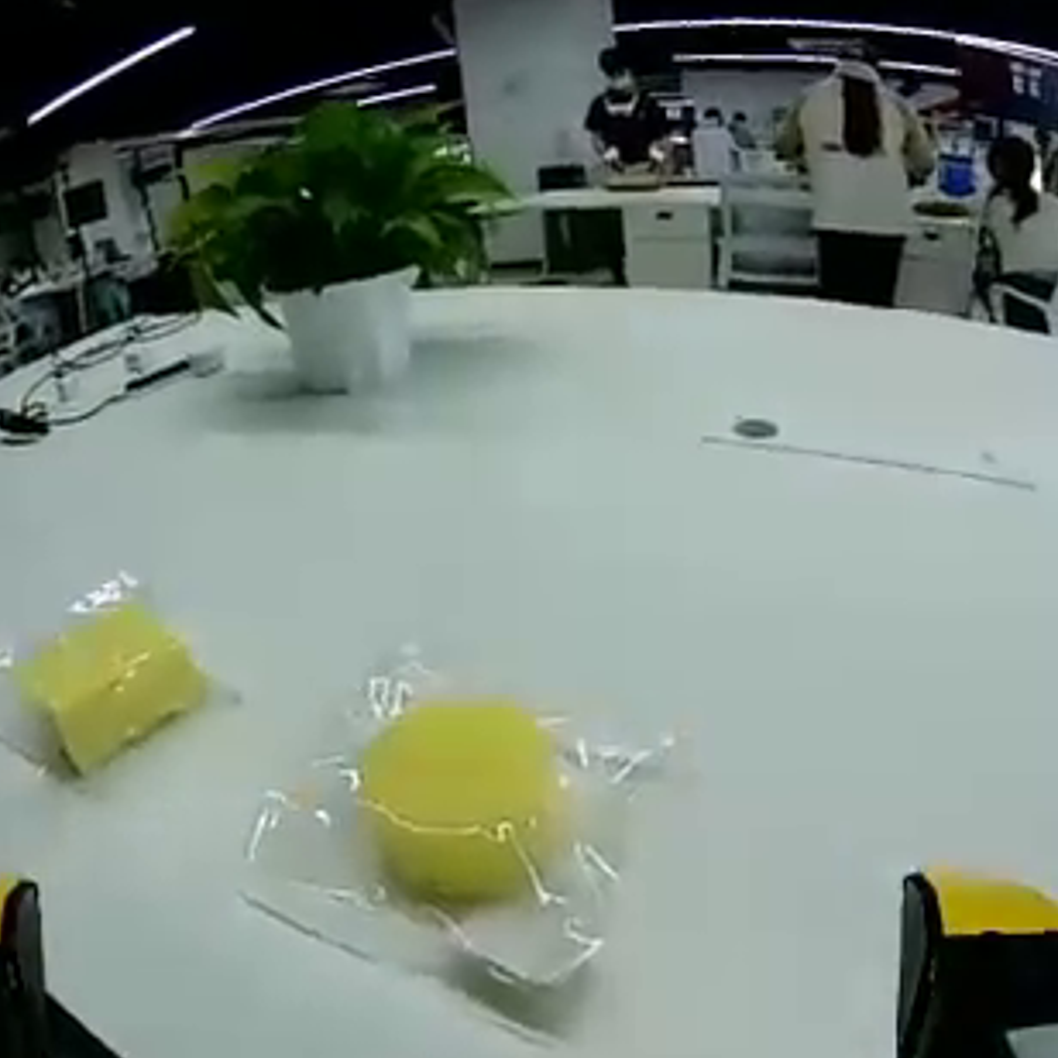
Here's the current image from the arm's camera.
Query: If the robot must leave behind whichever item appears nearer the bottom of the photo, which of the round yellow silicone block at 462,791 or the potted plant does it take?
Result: the potted plant
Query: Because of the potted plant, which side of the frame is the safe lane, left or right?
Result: right
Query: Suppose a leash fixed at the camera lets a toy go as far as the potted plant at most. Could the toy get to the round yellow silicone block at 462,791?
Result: yes
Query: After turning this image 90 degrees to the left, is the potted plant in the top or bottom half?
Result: bottom
